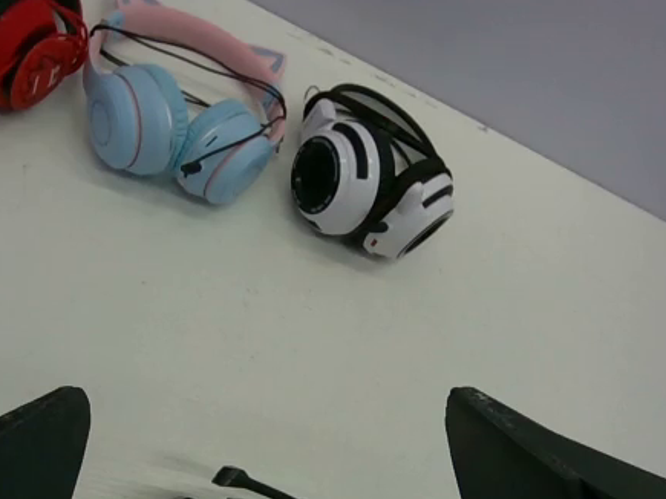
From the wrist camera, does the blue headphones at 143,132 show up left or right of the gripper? Left.
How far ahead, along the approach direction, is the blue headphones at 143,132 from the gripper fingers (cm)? 29.7cm.
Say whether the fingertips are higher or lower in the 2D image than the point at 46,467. Higher.
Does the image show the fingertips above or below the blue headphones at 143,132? Below.
